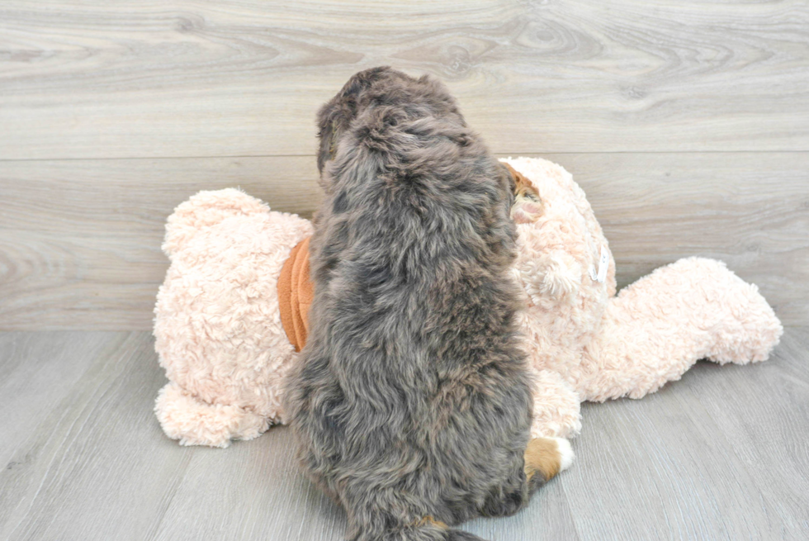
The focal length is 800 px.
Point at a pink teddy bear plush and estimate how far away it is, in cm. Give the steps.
Location: (555, 321)
Edge pixels: (154, 321), (768, 311)
Apparent size = √((768 − 154)² + (321 − 311)²) = 614 px
Actual size ≈ 57.0 cm
Depth = focal length × actual size ÷ apparent size = 800 × 57.0 ÷ 614 = 74.3 cm
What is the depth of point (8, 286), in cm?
90.4
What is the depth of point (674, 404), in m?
0.77
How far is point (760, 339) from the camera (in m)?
0.81
